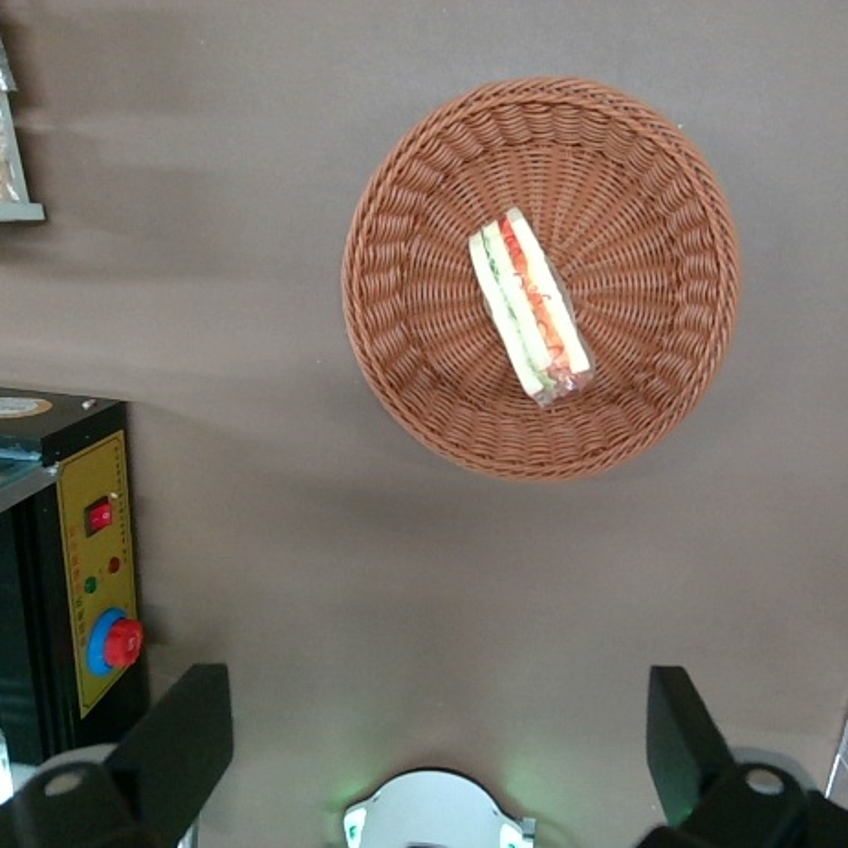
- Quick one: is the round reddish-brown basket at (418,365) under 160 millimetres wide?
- No
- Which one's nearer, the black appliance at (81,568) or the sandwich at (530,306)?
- The sandwich
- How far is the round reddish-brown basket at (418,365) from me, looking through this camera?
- 0.587 metres
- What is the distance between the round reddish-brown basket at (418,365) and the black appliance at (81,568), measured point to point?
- 0.323 metres
